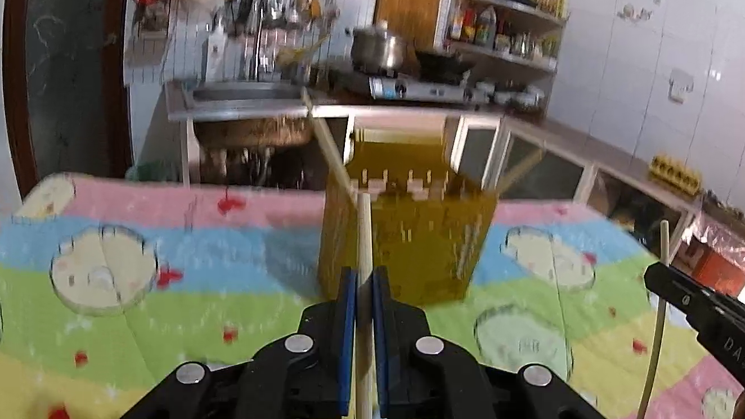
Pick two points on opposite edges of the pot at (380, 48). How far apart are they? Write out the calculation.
Actual span ≈ 23.3 cm
Edges: (351, 46), (407, 46)
Apparent span = 407 - 351 = 56 px
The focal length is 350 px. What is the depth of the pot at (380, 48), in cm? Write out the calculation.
Depth = focal length · actual span / apparent span = 350 · 23.3 / 56 = 145.6 cm
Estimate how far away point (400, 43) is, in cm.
136.6
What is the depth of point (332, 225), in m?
0.315
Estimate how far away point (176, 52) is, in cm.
124.7
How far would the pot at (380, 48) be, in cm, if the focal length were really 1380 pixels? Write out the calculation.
Depth = focal length · actual span / apparent span = 1380 · 23.3 / 56 = 574.2 cm
